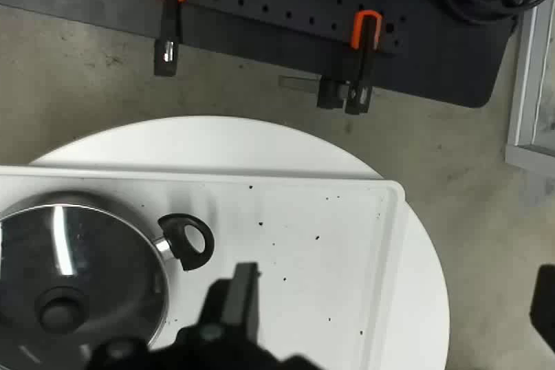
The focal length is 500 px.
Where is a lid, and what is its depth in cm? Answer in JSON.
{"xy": [85, 272], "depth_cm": 64.5}
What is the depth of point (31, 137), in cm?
140.6
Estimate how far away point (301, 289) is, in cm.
81.7
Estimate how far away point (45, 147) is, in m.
1.42
